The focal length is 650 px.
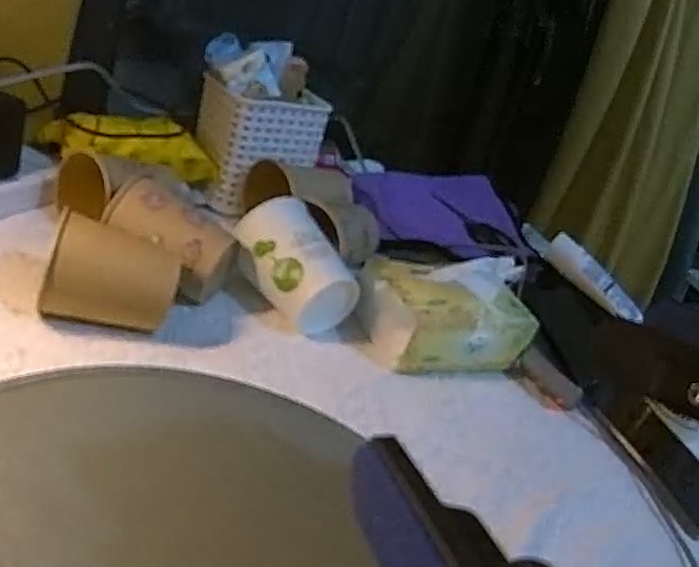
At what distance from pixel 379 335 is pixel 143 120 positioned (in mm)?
308

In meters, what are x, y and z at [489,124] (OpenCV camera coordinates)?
(0.282, -0.298, 1.209)

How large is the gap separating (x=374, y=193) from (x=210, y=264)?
264 millimetres

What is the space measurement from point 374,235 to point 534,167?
76.1 cm

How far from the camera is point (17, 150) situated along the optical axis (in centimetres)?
45.8

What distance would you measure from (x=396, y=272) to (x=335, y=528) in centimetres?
22.0

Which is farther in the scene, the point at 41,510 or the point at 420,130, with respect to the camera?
the point at 420,130

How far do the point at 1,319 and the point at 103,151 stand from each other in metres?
0.20

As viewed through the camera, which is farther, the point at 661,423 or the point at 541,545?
the point at 661,423

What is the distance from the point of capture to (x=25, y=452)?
27.1 cm

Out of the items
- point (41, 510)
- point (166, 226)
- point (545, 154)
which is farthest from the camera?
point (545, 154)

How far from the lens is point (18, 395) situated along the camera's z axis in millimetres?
300

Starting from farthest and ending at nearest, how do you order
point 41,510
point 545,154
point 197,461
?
point 545,154
point 197,461
point 41,510

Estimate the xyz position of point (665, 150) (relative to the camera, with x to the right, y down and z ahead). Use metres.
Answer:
(0.617, -0.238, 1.104)

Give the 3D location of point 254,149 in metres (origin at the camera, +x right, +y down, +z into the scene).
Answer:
(-0.082, -0.120, 0.569)

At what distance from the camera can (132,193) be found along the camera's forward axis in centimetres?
42.3

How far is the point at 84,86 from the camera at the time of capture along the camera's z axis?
535 mm

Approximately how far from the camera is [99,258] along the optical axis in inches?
14.22

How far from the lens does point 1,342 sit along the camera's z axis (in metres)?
0.34

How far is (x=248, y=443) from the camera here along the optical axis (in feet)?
1.11

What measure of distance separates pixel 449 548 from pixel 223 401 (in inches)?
11.33

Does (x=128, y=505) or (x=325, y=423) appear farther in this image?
(x=325, y=423)

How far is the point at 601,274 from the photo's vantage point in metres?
0.61
